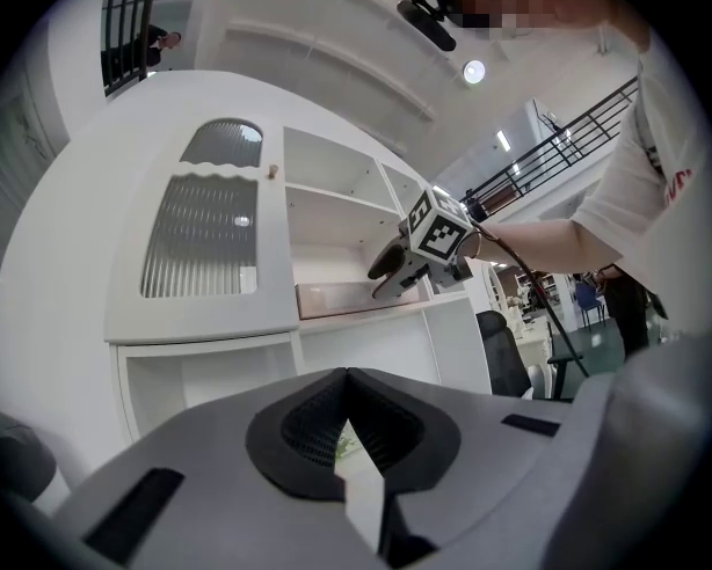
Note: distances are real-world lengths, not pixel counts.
[INFO] point (407, 387) → point (440, 147) length: 220.4 in
[INFO] point (280, 144) depth: 14.2 in
[INFO] viewer distance to point (440, 147): 144.5 in
[INFO] farther from lens, point (263, 371) or point (246, 159): point (263, 371)
[INFO] camera range to point (240, 311): 8.4 in
[INFO] camera range to point (407, 387): 3.2 in
[INFO] point (260, 174) distance to camera: 11.8 in
[INFO] dist point (246, 159) to point (280, 144): 4.9 in
